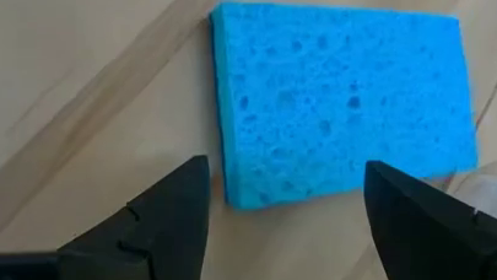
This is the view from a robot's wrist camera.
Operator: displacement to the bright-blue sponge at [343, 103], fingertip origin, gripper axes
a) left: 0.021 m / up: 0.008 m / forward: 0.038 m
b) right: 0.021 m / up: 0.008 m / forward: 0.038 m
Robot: b
